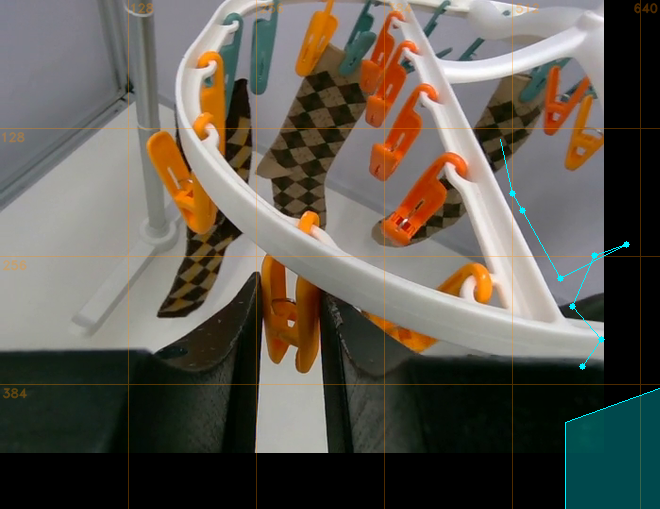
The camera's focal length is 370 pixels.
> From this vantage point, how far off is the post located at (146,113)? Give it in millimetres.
377 mm
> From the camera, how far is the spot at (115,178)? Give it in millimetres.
640 mm
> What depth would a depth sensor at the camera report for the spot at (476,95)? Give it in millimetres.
517 mm
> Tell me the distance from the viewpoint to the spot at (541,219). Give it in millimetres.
639 mm
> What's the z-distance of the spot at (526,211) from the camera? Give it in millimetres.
640 mm
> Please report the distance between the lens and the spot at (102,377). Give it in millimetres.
33 mm
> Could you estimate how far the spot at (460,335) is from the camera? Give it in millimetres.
101 mm
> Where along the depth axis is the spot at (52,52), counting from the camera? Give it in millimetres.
599 mm
